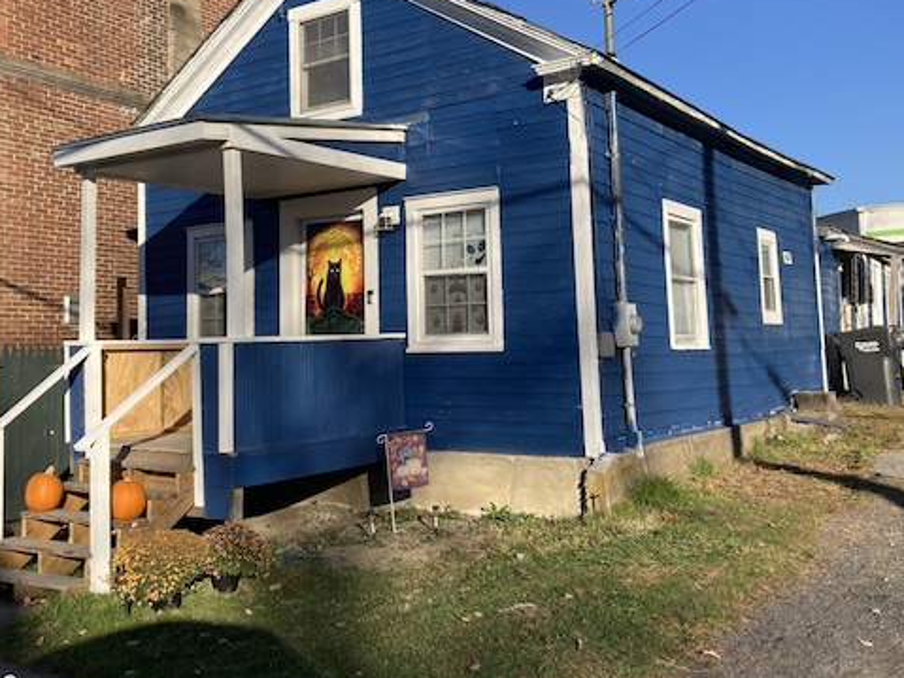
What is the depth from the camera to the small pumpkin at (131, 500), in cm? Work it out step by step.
Edges: (129, 478), (129, 522)
Actual size parallel to the image plane ~ 34.8 cm
Size in the image = 522 - 478 = 44 px
Focal length ~ 960 px
Distance = focal length * actual size / size in the image = 960 * 34.8 / 44 = 759.3 cm
